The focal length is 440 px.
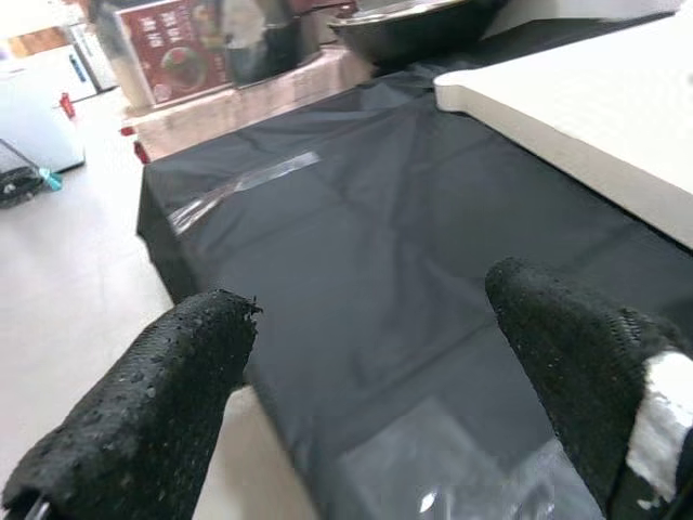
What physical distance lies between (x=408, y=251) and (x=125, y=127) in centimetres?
78.1

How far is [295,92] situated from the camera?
0.982 m

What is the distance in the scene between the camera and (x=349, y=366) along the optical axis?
0.831 ft

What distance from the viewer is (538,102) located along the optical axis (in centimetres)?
43.1

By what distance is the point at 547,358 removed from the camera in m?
0.081

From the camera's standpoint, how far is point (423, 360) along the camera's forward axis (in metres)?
0.248

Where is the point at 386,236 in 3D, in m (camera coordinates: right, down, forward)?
(0.027, -0.022, 0.350)

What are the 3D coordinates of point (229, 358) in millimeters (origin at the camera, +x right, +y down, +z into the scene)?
(-25, 19, 90)

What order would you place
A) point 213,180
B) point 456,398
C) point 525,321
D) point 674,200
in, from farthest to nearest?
1. point 213,180
2. point 674,200
3. point 456,398
4. point 525,321

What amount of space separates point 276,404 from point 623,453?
0.202m

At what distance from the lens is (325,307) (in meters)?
0.297

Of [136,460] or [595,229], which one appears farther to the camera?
[595,229]

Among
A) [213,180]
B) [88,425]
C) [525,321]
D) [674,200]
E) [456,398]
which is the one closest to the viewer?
[88,425]

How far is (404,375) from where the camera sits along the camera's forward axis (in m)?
0.242

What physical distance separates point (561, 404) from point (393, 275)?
232mm

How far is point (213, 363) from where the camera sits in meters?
0.082

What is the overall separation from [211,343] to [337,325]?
0.659 feet

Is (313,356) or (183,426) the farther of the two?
(313,356)

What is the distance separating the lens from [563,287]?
0.260ft

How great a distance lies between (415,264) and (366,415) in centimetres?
12.2

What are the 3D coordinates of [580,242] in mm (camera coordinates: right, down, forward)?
(156, -16, 300)

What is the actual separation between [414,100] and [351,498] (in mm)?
534

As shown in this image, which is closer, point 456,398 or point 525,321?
point 525,321
